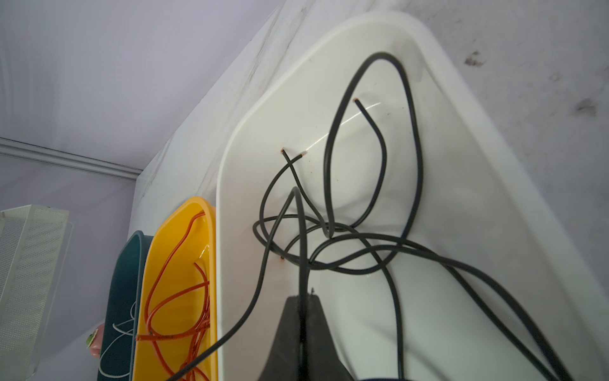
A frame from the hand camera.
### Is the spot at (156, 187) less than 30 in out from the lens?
Yes

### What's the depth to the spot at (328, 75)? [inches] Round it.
6

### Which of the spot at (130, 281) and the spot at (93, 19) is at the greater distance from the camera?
spot at (130, 281)

